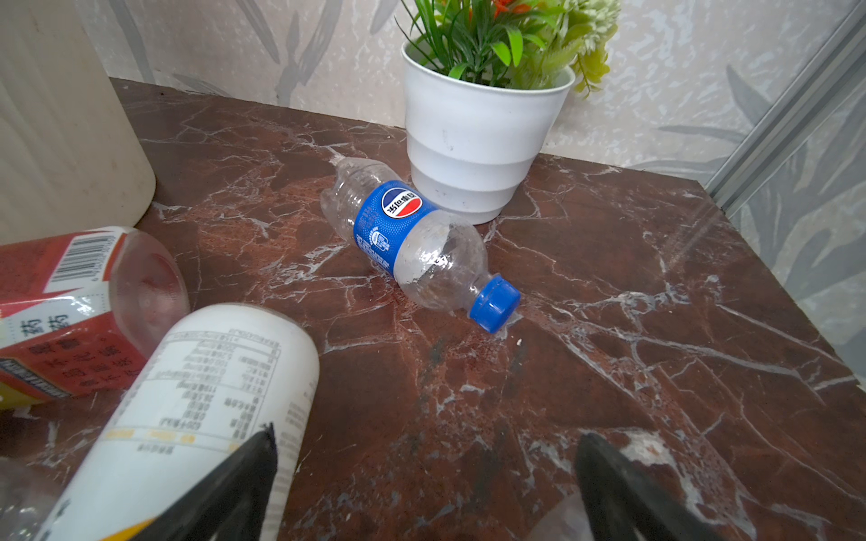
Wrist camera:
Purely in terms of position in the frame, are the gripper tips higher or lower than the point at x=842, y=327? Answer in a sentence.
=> In the frame, the gripper tips appear lower than the point at x=842, y=327.
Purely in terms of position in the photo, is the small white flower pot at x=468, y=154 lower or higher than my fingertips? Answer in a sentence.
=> The small white flower pot at x=468, y=154 is higher in the photo.
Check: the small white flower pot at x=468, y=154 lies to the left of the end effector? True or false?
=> false
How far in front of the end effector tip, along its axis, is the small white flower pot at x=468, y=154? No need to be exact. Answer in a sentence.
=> Moving straight along its axis, the tool tip reaches the level of the small white flower pot at x=468, y=154 after 7 inches.
